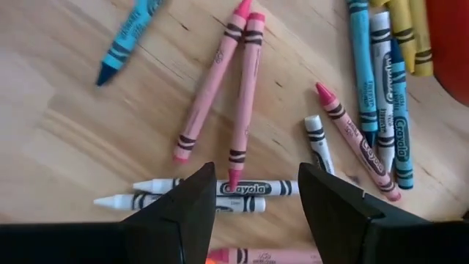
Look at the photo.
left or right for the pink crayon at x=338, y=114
Right.
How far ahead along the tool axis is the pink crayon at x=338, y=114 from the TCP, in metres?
0.034 metres.
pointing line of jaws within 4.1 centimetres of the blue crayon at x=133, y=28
No.
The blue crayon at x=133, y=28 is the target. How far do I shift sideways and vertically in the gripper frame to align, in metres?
Left by 0.061 metres / up by 0.062 metres.
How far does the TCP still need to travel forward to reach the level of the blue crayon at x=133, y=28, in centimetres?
2.7 centimetres.
